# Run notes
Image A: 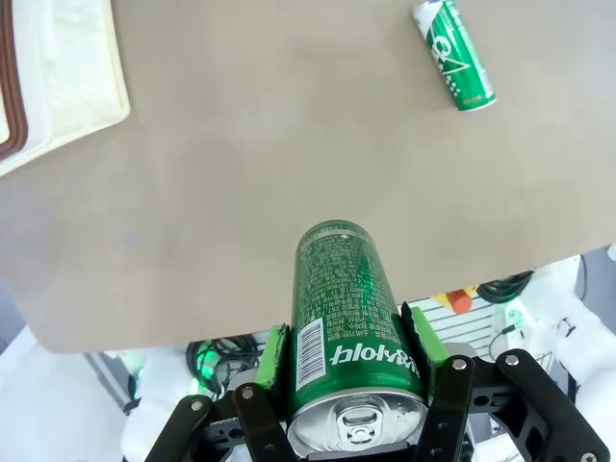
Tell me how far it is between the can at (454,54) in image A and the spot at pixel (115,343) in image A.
~0.637 metres
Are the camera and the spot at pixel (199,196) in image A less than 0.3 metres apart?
No
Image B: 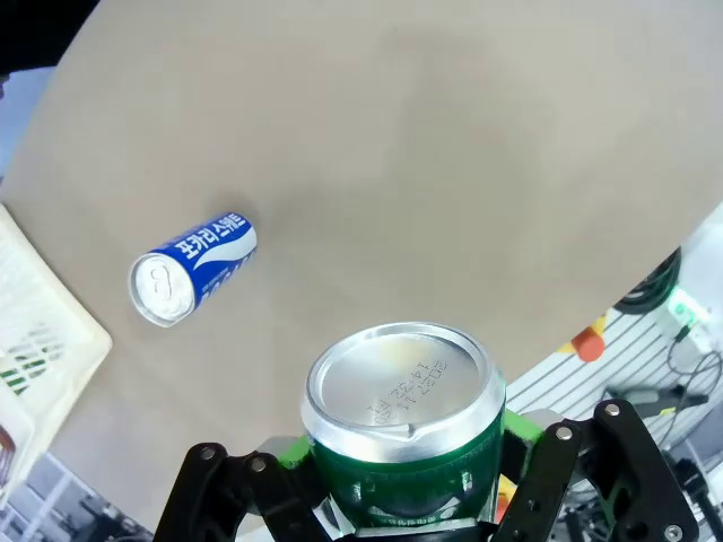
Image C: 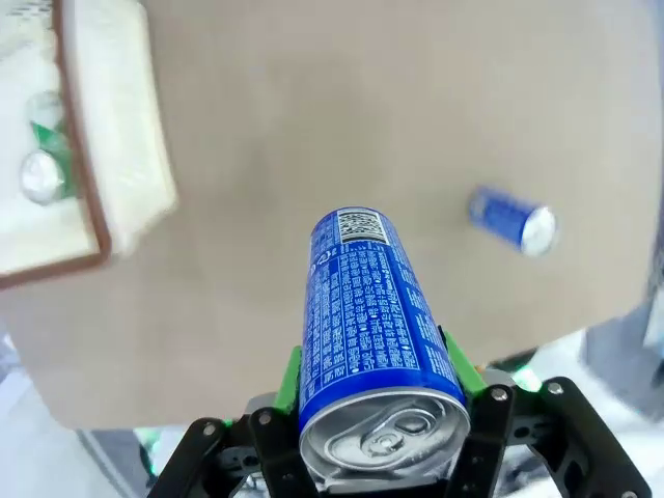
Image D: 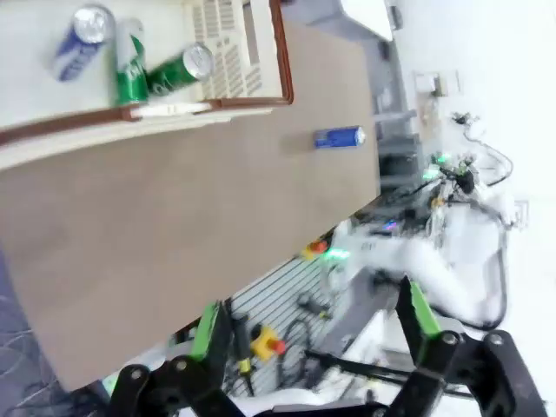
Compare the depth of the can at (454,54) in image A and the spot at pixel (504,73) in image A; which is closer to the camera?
The can at (454,54) in image A
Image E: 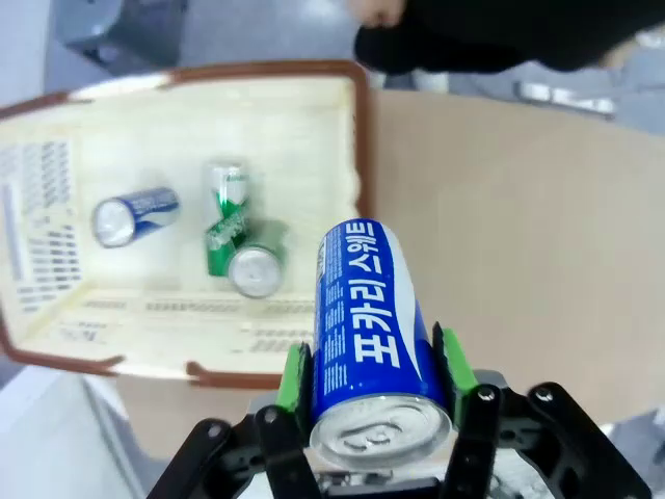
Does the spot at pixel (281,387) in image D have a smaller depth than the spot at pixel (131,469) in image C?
Yes
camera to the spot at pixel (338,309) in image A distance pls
~0.125 metres
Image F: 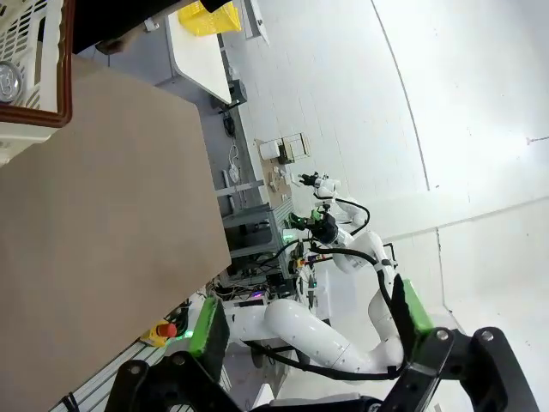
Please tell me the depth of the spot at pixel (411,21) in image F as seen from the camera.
~3.674 metres
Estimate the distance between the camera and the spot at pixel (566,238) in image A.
~0.464 metres
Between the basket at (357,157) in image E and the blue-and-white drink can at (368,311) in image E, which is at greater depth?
The basket
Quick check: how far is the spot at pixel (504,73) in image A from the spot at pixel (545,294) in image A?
~0.457 metres
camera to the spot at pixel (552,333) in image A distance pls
~0.540 metres
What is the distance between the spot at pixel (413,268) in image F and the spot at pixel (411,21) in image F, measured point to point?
~3.743 metres
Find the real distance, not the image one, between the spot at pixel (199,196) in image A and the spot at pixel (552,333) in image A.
~0.650 metres
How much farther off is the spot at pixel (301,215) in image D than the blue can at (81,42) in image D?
~0.569 metres
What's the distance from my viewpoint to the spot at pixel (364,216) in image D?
~3.289 metres
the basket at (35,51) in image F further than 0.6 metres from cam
No
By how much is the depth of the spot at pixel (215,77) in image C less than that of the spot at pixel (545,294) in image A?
0.222 metres
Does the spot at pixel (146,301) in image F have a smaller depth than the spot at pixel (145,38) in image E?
Yes
